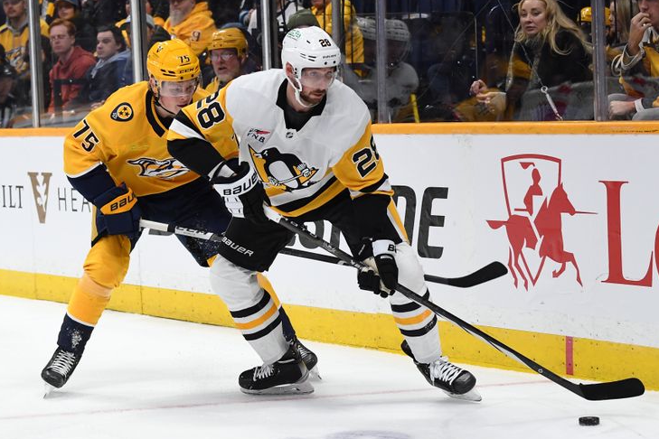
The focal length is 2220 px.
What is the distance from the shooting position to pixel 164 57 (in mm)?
7188

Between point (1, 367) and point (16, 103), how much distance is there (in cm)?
397

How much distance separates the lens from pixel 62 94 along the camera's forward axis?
11.6 metres

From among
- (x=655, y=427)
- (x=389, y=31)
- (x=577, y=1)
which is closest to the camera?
(x=655, y=427)

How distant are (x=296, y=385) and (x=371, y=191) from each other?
0.89 m

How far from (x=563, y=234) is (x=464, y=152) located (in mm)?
712

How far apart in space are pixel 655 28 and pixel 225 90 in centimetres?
137

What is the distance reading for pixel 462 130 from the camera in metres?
7.97

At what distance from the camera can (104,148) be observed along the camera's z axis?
754 cm

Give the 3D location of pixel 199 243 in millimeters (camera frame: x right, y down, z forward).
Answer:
(-465, 86, 7948)

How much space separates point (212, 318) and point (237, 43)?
4.08 feet

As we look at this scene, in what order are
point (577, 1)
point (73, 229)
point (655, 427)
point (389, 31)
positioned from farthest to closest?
point (73, 229), point (389, 31), point (577, 1), point (655, 427)

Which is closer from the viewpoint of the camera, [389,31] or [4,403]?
[4,403]

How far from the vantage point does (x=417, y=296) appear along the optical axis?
21.7 feet

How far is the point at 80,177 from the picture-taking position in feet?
24.2

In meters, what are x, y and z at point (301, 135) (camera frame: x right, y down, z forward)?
(-0.08, -0.25, 6.60)

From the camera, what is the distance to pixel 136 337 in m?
9.61

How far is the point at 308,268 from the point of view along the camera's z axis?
9.13 m

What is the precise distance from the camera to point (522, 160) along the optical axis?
761 cm

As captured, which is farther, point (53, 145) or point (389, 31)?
point (53, 145)

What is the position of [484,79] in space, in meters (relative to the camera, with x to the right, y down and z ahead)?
(0.56, -0.51, 8.03)

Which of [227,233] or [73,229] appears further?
[73,229]

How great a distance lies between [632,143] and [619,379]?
2.48ft
